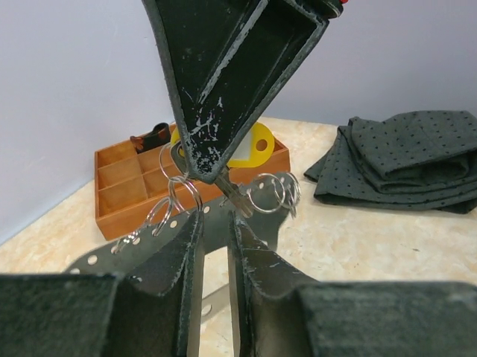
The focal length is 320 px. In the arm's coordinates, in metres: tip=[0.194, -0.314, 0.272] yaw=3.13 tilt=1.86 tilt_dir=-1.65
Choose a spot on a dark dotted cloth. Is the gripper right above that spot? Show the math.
Dark dotted cloth: pixel (414, 161)
Where the gripper would land: below the picture
Offset right in the picture ≈ 0.249 m
Offset up in the picture ≈ 0.285 m
Picture right, in the arm's axes = (cos(yaw), sin(yaw)) = (cos(3.13), sin(3.13)) = (-1.000, 0.012)
Picture up, in the arm's axes = (-sin(yaw), cos(yaw)) = (-0.012, -1.000)
Move = offset right * picture right + offset up * picture up = 0.249 * (-1.000, 0.012) + 0.285 * (-0.012, -1.000) = (-0.252, -0.282) m
Goal = tip + move = (0.194, -0.314) + (-0.252, -0.282) = (-0.058, -0.596) m
Length of the move = sqrt((-0.252)^2 + (-0.282)^2) = 0.378 m
Lined up (within 0.02 m)? 0.378 >= 0.02, so no
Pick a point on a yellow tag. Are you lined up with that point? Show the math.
Yellow tag: pixel (253, 152)
Where the gripper would land: below the picture
Offset right in the picture ≈ 0.023 m
Offset up in the picture ≈ 0.016 m
Picture right, in the arm's axes = (cos(yaw), sin(yaw)) = (cos(3.13), sin(3.13)) = (-1.000, 0.012)
Picture up, in the arm's axes = (-sin(yaw), cos(yaw)) = (-0.012, -1.000)
Move = offset right * picture right + offset up * picture up = 0.023 * (-1.000, 0.012) + 0.016 * (-0.012, -1.000) = (-0.023, -0.016) m
Goal = tip + move = (0.194, -0.314) + (-0.023, -0.016) = (0.171, -0.330) m
Length of the move = sqrt((-0.023)^2 + (-0.016)^2) = 0.028 m
Lined up (within 0.02 m)? 0.028 >= 0.02, so no
